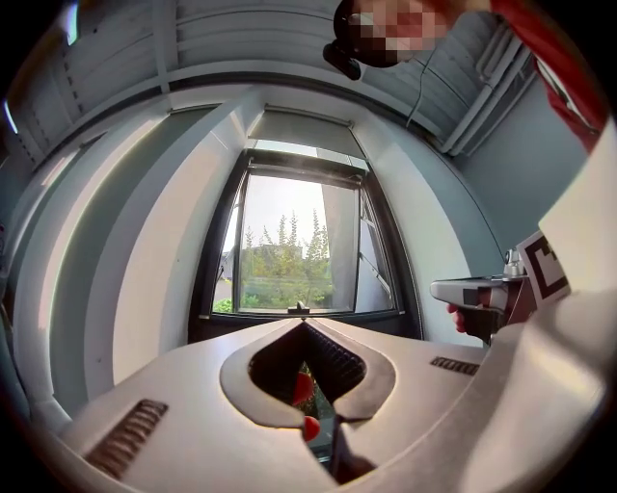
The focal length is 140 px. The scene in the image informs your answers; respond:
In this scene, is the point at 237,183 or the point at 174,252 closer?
the point at 174,252

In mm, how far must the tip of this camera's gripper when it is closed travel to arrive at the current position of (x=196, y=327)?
414

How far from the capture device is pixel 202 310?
1.134ft

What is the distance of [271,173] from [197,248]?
0.585 meters

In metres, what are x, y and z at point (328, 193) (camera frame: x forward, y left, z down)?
(0.853, -0.130, -0.327)

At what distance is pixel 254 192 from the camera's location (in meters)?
0.757

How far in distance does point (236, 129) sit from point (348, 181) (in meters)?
0.641

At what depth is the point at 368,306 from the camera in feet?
2.370

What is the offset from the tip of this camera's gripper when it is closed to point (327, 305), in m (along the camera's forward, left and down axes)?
(0.714, -0.113, 0.298)

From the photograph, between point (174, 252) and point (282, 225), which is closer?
point (174, 252)

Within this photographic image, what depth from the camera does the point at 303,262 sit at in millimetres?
804

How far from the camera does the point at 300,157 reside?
0.719 meters

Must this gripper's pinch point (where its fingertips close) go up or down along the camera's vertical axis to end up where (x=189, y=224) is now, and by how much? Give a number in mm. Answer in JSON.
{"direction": "up", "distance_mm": 108}

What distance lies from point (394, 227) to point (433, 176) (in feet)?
1.032

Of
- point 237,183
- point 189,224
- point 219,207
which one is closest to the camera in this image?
point 189,224

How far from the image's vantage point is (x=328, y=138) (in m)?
0.852

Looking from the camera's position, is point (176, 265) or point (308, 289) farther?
point (308, 289)

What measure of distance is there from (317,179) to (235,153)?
0.460 meters

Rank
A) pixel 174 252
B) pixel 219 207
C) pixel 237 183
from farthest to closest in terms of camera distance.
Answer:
1. pixel 237 183
2. pixel 219 207
3. pixel 174 252

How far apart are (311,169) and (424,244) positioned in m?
0.646

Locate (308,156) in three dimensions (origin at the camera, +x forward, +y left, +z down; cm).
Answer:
(72.8, -1.2, -49.7)

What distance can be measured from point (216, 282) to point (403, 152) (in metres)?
0.941

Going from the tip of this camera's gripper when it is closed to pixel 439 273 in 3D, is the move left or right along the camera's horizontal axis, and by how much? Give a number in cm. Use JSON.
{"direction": "right", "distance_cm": 44.6}

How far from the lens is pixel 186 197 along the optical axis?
274 millimetres

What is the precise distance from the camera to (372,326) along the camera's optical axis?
1.457 feet

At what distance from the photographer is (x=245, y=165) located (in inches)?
24.89

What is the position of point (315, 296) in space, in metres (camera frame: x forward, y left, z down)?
(0.811, -0.051, 0.285)
